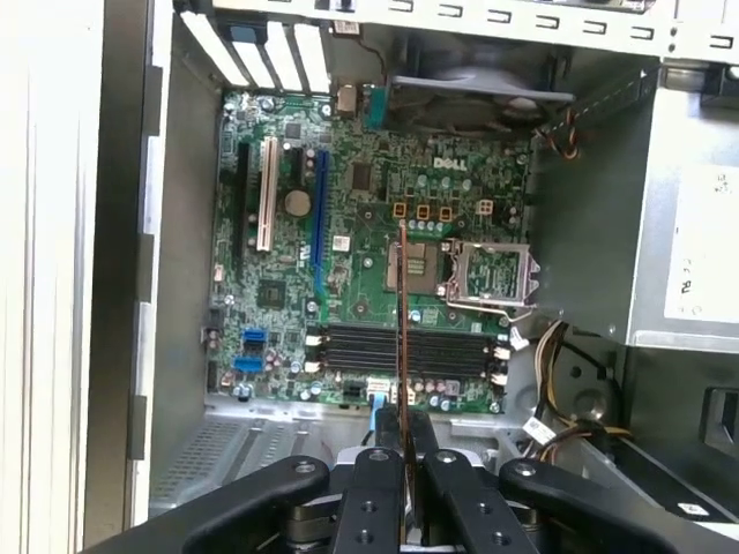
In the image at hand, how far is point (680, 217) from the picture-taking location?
9.00 inches

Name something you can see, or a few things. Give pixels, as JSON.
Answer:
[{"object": "ram", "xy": [401, 328]}]

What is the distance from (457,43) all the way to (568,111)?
0.118 metres

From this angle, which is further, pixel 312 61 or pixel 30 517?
pixel 30 517

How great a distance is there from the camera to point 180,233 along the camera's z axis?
0.301 m

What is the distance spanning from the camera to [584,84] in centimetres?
25.9

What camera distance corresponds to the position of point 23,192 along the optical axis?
0.365 m

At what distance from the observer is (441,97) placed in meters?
0.240

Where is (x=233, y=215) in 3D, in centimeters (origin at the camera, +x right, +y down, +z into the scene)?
(-10.8, -5.3, 35.9)

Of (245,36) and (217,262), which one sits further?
(217,262)

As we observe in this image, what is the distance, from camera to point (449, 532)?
0.089 m

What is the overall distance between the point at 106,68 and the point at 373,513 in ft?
0.707

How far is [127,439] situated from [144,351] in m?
0.043

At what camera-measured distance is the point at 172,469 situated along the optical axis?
288 mm

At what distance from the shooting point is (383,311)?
37.1 centimetres

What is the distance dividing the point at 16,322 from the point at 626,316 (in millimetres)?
446

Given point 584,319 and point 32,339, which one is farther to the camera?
point 32,339

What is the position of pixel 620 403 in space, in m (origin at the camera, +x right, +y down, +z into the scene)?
(0.216, 0.104, 0.390)
